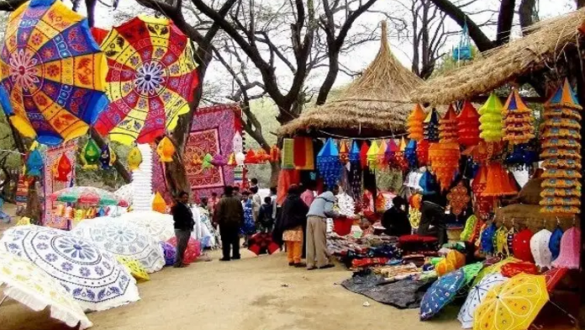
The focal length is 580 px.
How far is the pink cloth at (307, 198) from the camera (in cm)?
1128.1
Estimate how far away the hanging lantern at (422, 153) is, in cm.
801.6
